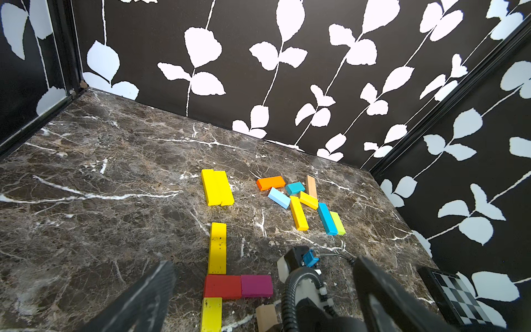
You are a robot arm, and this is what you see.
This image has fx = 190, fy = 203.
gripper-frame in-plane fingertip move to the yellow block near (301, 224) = right 10 centimeters / down 26 centimeters
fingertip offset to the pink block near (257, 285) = left 1 centimeter / down 24 centimeters / forward 14 centimeters
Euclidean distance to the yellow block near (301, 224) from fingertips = 40 centimeters
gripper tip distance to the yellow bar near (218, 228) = 30 centimeters
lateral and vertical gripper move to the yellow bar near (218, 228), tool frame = left 8 centimeters / down 19 centimeters
